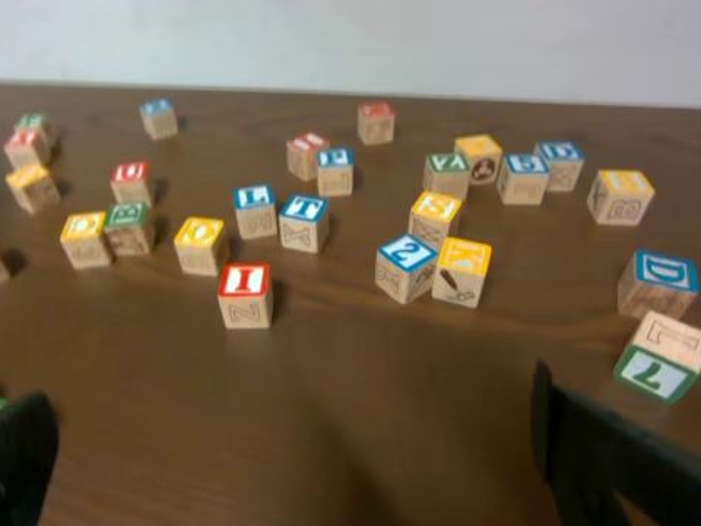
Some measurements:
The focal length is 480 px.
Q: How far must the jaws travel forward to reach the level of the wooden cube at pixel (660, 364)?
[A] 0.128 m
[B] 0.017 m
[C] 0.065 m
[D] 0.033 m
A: [A]
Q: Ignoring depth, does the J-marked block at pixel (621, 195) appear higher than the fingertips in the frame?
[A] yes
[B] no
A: [A]
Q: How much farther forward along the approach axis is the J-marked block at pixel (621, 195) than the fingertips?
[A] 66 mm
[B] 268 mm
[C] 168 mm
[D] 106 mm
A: [B]
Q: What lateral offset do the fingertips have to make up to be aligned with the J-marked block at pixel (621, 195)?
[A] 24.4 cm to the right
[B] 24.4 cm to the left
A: [A]
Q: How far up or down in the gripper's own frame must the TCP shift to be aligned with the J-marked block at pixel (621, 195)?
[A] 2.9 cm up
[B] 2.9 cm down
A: [B]
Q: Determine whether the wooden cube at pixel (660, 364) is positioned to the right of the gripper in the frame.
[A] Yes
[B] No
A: [A]
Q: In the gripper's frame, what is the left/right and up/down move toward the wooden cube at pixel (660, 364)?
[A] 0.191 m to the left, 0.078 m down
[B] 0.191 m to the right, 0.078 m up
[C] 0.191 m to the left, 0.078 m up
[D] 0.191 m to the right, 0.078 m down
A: [D]
